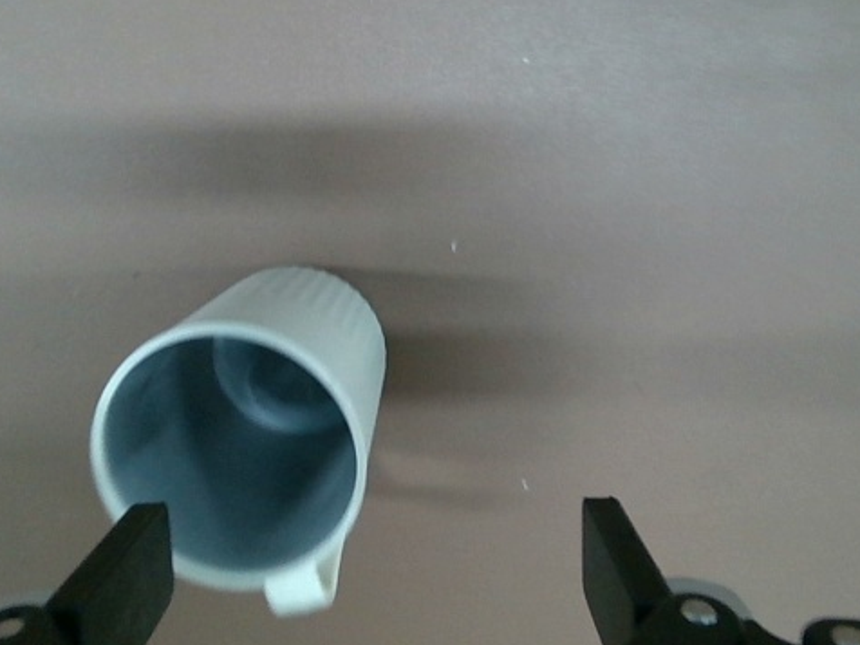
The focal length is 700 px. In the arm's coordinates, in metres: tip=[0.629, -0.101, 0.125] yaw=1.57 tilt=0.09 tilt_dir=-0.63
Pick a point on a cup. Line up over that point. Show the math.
Cup: at (237, 420)
Where the gripper would land: (414, 332)
Error right in the image ~ -0.074 m
Error up in the image ~ -0.033 m
Image right, in the arm's axes = (cos(yaw), sin(yaw)) = (cos(1.57), sin(1.57)) = (0.001, 1.000)
Image up, in the arm's axes = (-sin(yaw), cos(yaw)) = (-1.000, 0.001)
Move = error right * image right + error up * image up = -0.074 * (0.001, 1.000) + (-0.033) * (-1.000, 0.001) = (0.033, -0.074) m
New position = tip + move = (0.629, -0.101) + (0.033, -0.074) = (0.662, -0.175) m
Distance to move = sqrt(0.033**2 + (-0.074)**2) = 0.081 m
Lined up before the move (within 0.02 m)? 0.081 >= 0.02, so no
